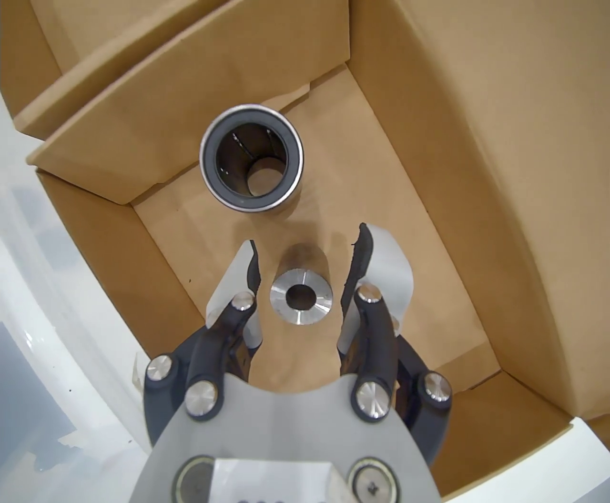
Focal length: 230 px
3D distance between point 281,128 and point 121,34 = 9.6 centimetres.
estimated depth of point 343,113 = 16.7 centimetres.
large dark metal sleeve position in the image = 238,157
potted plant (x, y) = Not in the image.
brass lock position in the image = Not in view.
